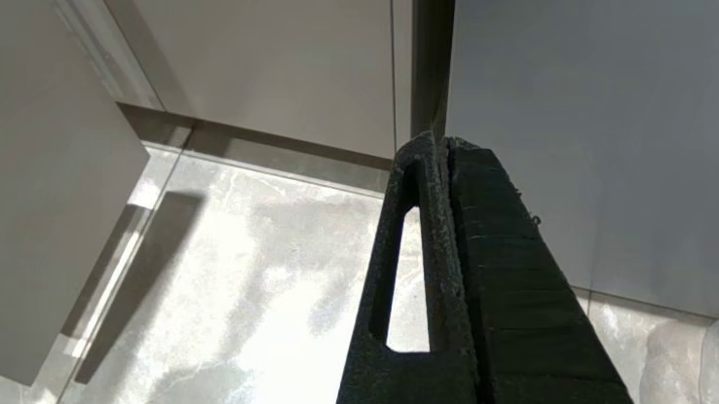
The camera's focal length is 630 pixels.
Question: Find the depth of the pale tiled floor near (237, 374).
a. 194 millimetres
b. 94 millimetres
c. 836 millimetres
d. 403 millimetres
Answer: c.

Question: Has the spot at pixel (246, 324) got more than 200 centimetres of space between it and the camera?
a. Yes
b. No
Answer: b.

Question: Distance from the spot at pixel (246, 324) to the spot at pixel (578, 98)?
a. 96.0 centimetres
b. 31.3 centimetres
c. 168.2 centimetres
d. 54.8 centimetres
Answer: d.

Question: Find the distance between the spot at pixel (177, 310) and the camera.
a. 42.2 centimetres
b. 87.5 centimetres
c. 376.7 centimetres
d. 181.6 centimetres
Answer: b.

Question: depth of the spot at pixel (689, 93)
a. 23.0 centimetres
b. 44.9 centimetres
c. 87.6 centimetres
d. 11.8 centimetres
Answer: b.

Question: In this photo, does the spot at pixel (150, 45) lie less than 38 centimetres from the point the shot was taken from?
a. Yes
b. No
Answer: b.

